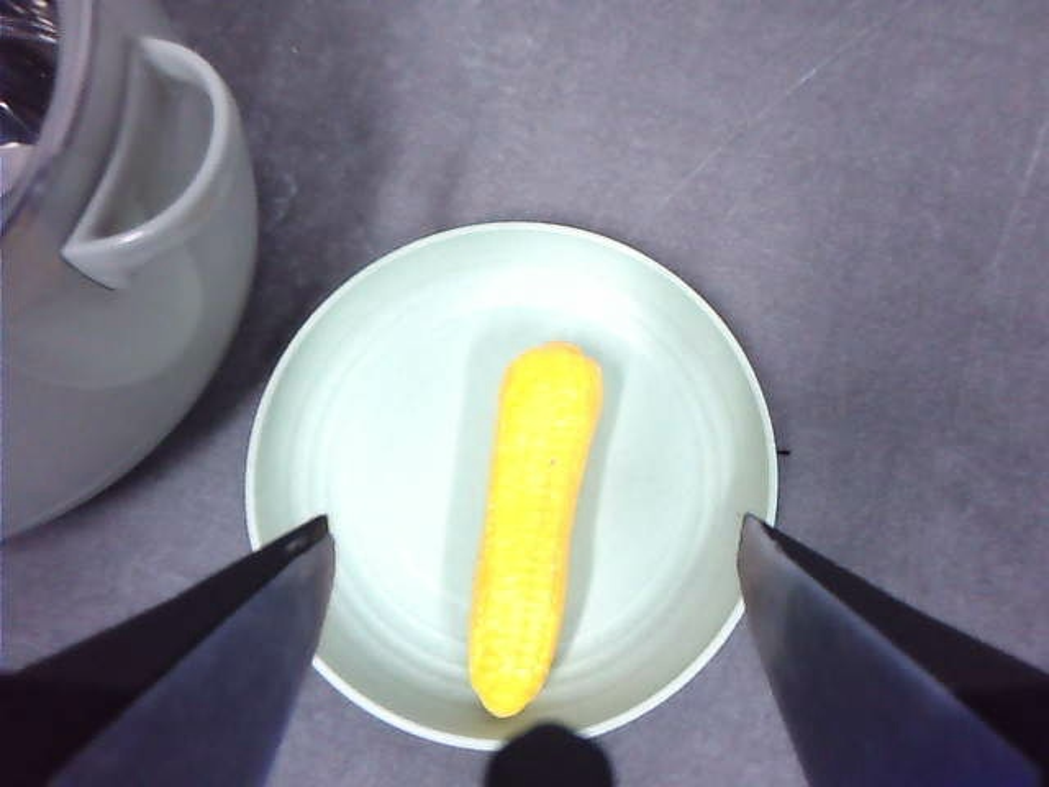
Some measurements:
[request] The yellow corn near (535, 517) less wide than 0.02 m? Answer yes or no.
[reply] No.
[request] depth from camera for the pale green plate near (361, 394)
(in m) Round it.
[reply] 0.31 m.
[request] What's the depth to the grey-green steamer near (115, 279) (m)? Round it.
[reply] 0.22 m.
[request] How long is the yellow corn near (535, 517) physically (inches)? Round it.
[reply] 5 in.
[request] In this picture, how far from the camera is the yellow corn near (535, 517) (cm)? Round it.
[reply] 26 cm.
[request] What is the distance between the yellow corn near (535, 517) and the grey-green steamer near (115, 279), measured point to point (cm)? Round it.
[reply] 15 cm.
